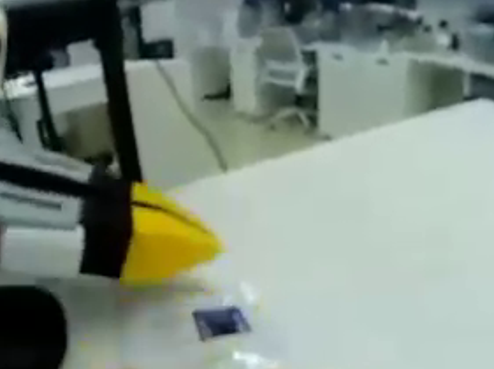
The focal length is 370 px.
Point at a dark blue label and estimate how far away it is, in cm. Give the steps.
Pixel: (220, 324)
Endpoints: (196, 325), (244, 317)
Size in pixels = √((244 - 196)² + (325 - 317)²) = 49 px
Real size ≈ 2.3 cm
Distance from the camera = focal length · real size / size in pixels = 370 · 2.3 / 49 = 17.4 cm
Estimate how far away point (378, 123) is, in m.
2.266
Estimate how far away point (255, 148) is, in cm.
268.8
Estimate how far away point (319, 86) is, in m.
2.632
